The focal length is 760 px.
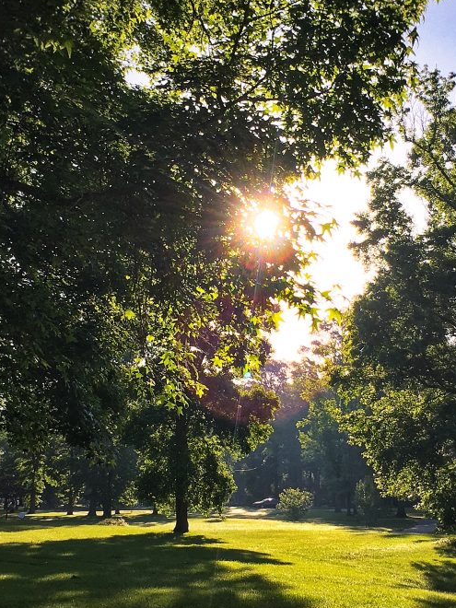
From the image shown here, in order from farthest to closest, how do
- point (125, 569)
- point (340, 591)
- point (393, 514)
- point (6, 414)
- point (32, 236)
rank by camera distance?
point (393, 514)
point (125, 569)
point (340, 591)
point (6, 414)
point (32, 236)

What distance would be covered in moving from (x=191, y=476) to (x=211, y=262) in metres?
28.6

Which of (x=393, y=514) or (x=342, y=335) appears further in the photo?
(x=393, y=514)

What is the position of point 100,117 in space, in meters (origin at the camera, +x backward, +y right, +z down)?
(-9.23, -1.53, -2.24)

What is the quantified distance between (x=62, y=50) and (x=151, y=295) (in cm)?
370

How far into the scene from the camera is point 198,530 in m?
47.9

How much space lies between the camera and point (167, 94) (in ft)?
36.0

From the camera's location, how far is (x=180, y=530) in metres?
40.1

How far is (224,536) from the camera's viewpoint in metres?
41.4

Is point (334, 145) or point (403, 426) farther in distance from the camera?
point (403, 426)

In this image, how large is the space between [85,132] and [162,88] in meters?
2.05

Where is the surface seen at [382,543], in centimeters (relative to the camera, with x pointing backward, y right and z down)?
(-3735, 768, 1190)

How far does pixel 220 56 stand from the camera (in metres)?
10.5

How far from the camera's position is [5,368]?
10.7 meters

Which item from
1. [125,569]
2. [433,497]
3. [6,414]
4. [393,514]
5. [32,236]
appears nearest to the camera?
[32,236]

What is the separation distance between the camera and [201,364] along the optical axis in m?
12.5

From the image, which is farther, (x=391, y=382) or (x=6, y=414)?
(x=391, y=382)

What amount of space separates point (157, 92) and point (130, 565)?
16.6 metres

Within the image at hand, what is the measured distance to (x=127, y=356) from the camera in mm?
13661

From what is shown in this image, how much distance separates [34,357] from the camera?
9585mm

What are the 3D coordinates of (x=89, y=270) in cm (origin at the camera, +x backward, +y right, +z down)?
(-1085, -196, -47)

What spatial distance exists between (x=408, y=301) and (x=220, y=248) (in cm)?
2712

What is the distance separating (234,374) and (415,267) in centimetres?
2620
